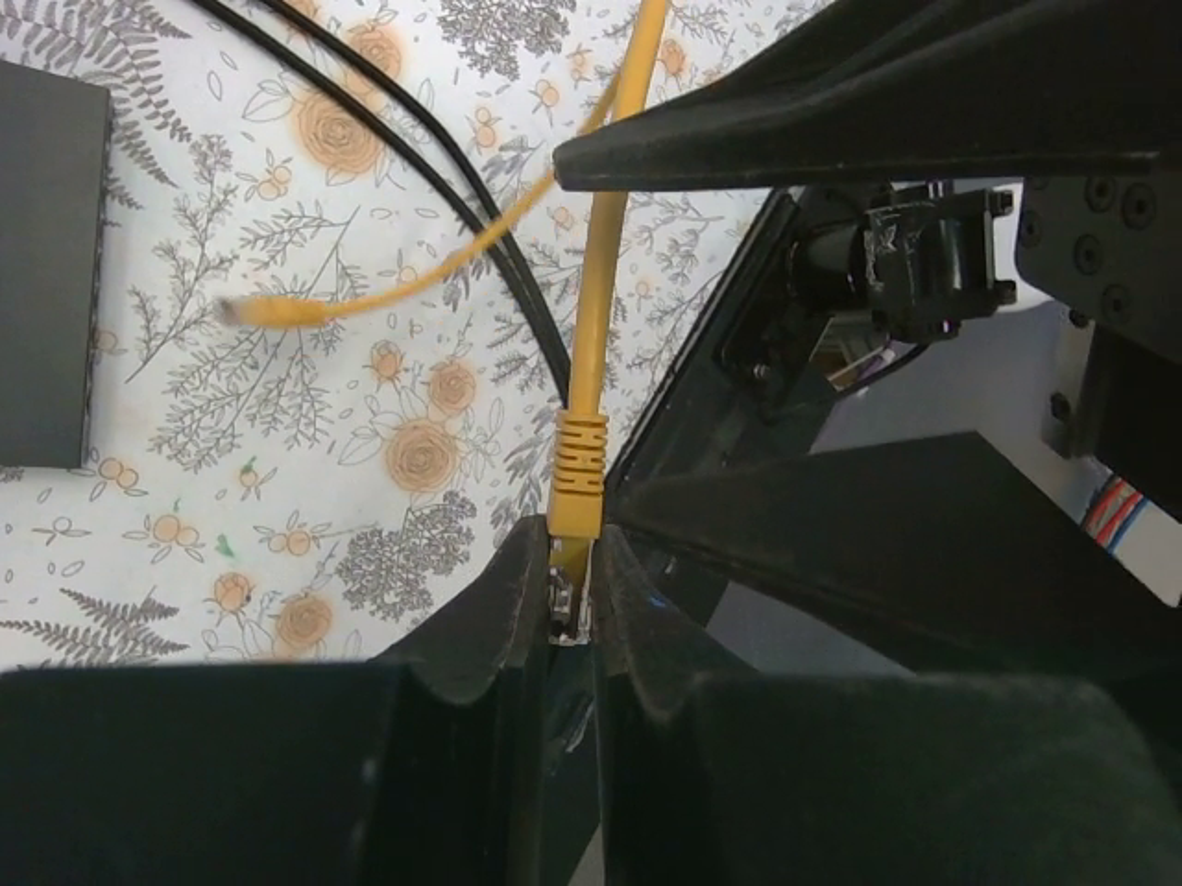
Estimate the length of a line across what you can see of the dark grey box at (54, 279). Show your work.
True span ~ 15.6 cm
Edge pixels: (54, 76), (54, 466)
Apparent span = 466 - 76 = 390 px
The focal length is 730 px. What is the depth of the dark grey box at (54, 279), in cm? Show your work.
Distance from the camera = focal length * true span / apparent span = 730 * 15.6 / 390 = 29.2 cm
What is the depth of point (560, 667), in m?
0.46
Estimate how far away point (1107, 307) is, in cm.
11.7
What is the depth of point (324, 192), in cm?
36.0
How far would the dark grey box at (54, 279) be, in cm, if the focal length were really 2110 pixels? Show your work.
Distance from the camera = focal length * true span / apparent span = 2110 * 15.6 / 390 = 84.4 cm
